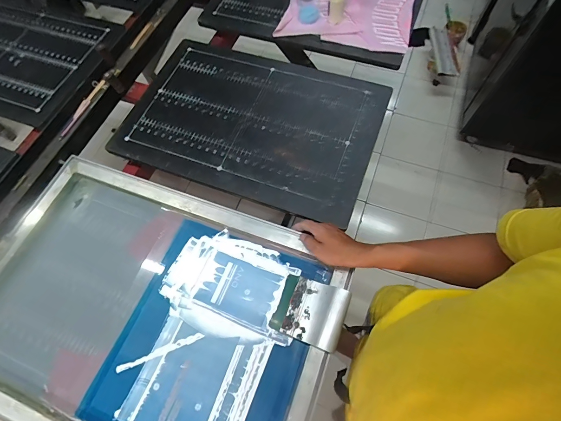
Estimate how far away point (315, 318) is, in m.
0.530
